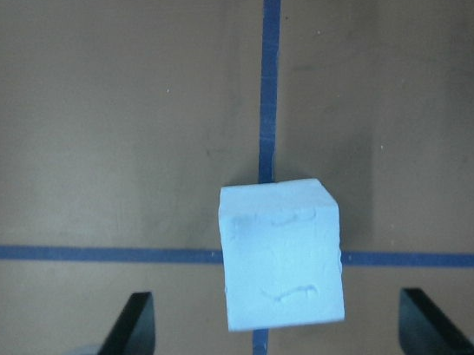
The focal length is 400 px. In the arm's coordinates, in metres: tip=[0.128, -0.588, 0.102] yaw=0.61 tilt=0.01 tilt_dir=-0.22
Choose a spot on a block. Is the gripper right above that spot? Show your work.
Block: at (280, 254)
Spot straight below the gripper: (267, 262)
Gap right in the image ≈ 0.006 m
Gap up in the image ≈ 0.004 m
Image right, in the arm's axes = (cos(yaw), sin(yaw)) = (cos(0.61), sin(0.61)) = (0.820, 0.573)
Image up, in the arm's axes = (-sin(yaw), cos(yaw)) = (-0.573, 0.820)
Move = gap right × image right + gap up × image up = 0.006 × (0.820, 0.573) + 0.004 × (-0.573, 0.820) = (0.003, 0.007) m
Target = tip + move = (0.128, -0.588) + (0.003, 0.007) = (0.131, -0.581) m
Distance to move = √(0.003² + 0.007²) = 0.008 m
Lined up (within 0.02 m)? 0.008 < 0.02, so yes
